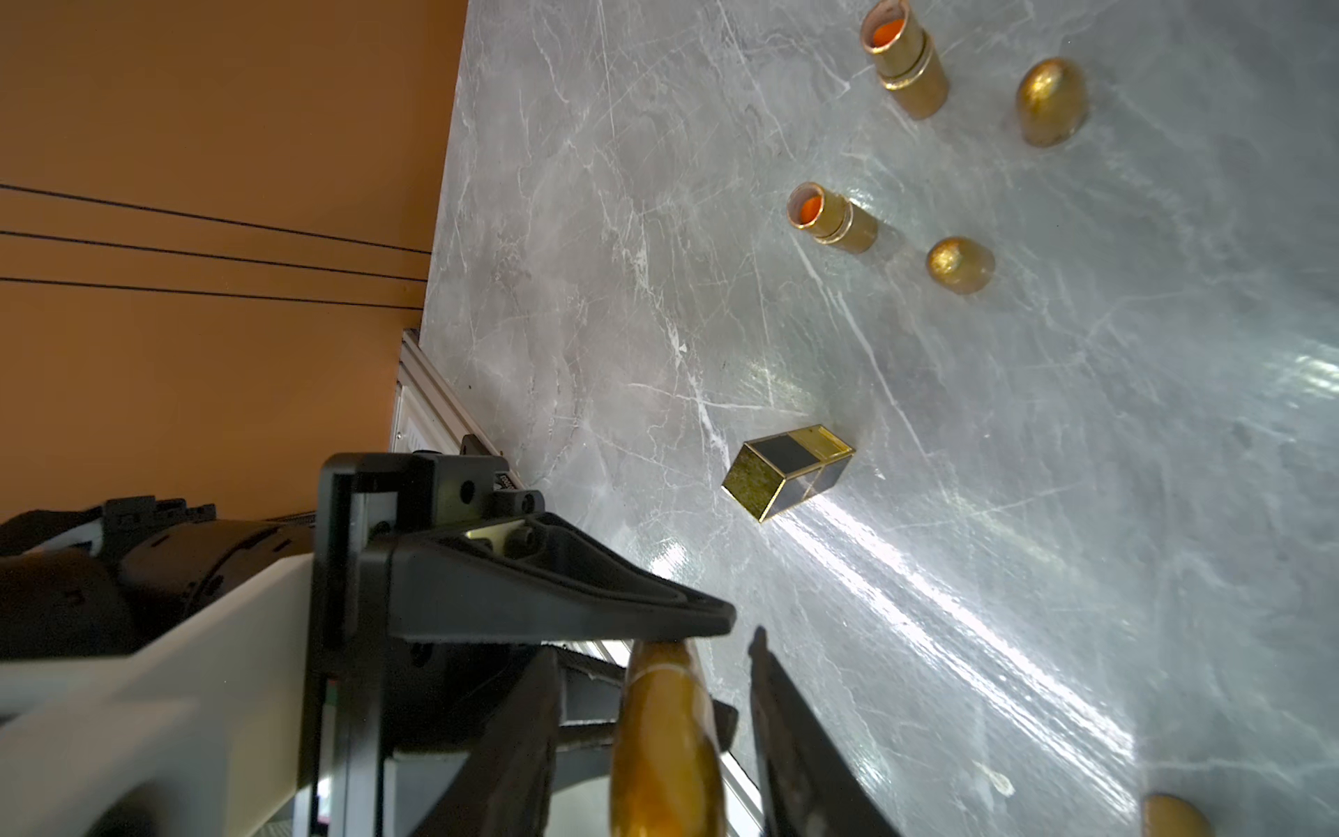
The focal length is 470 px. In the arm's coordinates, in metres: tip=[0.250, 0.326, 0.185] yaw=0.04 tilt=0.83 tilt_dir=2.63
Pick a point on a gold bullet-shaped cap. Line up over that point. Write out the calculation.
Gold bullet-shaped cap: pixel (1053, 91)
Spot straight below the gripper: (681, 661)
Error right in the picture: about 0.048 m
Error up in the picture: about 0.142 m
Picture right, in the arm's axes = (cos(yaw), sin(yaw)) = (cos(0.04), sin(0.04)) = (0.999, 0.040)
Picture up, in the arm's axes = (-sin(yaw), cos(yaw)) = (-0.040, 0.999)
Move = error right * picture right + error up * picture up = 0.048 * (0.999, 0.040) + 0.142 * (-0.040, 0.999) = (0.042, 0.144) m
Goal = tip + move = (0.250, 0.326) + (0.042, 0.144) = (0.292, 0.470) m
Length of the move = sqrt(0.042^2 + 0.144^2) = 0.150 m
Already lined up (within 0.02 m)? 0.150 >= 0.02, so no
